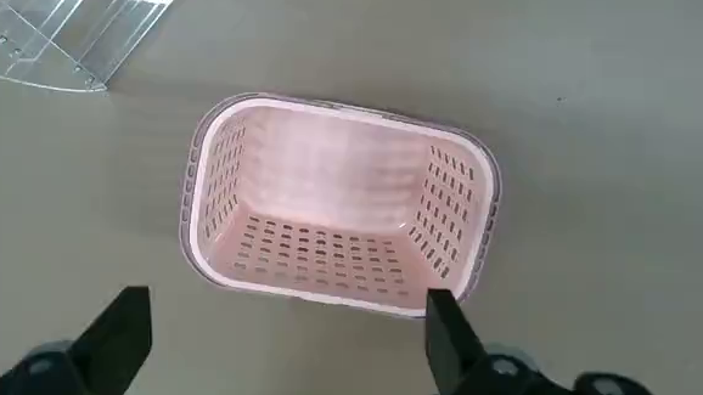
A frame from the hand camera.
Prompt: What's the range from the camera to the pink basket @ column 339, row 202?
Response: 62.7 cm

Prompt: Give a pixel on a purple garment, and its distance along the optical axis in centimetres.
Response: Purple garment not visible

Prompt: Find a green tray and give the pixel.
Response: Not found

